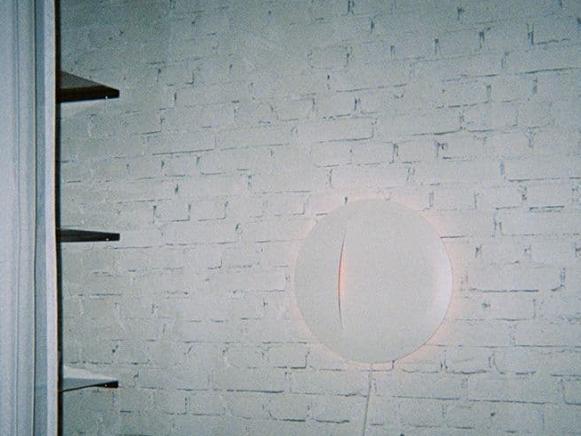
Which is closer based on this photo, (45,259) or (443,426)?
(45,259)

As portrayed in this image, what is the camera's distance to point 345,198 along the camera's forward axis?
273 centimetres

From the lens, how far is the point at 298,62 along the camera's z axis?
280 centimetres

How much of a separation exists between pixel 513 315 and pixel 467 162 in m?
0.49

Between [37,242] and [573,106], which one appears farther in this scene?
[573,106]

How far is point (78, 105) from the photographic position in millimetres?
2955

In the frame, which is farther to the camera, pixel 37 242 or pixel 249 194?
pixel 249 194

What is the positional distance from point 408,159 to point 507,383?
75 cm

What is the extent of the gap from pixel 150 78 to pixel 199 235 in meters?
0.59

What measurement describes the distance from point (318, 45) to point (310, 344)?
989 millimetres

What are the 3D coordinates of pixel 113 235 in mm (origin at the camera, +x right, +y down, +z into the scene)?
(-594, 60, 2746)

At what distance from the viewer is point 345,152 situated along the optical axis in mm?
2736

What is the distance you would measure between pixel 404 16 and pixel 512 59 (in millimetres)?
364

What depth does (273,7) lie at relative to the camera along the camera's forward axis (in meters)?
2.83

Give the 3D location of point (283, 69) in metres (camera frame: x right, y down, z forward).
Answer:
(-0.02, -0.50, 2.81)

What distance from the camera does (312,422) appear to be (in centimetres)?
272

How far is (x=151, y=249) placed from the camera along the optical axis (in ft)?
9.42

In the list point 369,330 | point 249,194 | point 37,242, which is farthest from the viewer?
point 249,194

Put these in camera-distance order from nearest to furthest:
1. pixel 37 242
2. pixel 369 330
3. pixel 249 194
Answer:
pixel 37 242 → pixel 369 330 → pixel 249 194

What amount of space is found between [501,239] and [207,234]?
95 cm

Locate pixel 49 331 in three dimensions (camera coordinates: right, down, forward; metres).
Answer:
(-0.56, 0.26, 1.88)

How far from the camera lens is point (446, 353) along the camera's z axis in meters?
2.63

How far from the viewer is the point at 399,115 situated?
8.85 feet
